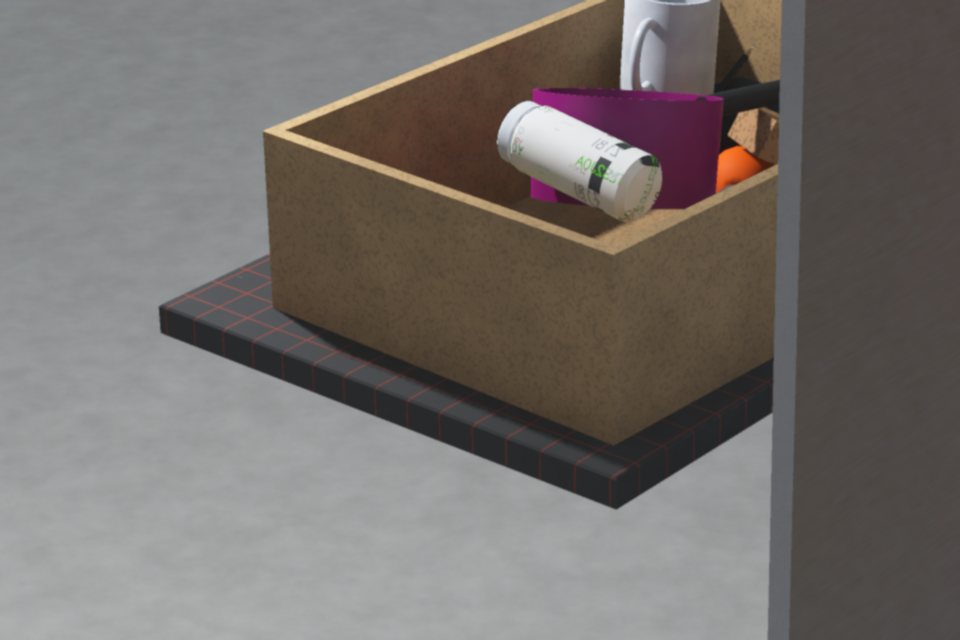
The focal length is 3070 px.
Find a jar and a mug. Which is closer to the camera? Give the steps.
Jar: pixel (580, 161), depth ≈ 259.2 cm
Mug: pixel (670, 46), depth ≈ 286.6 cm
Depths: 259.2 < 286.6
Closer: jar
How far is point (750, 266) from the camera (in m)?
2.56
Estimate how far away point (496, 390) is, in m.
2.56
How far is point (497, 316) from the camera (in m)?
2.53
